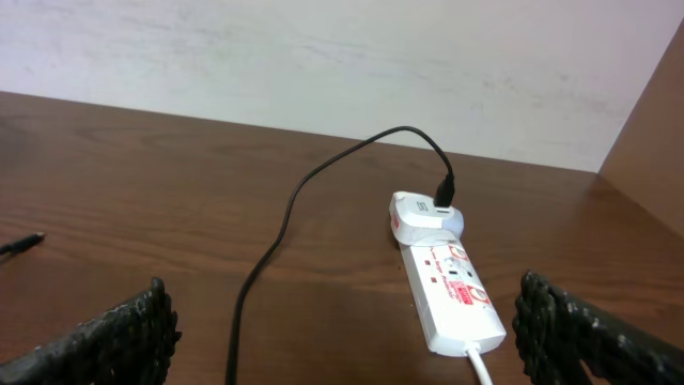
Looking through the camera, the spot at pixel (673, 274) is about 41.5 centimeters away.
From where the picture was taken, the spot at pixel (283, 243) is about 36.4 centimeters away.
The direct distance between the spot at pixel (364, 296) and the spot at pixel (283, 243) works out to 10.3 centimeters.
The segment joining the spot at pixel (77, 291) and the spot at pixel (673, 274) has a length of 63.2 centimeters.
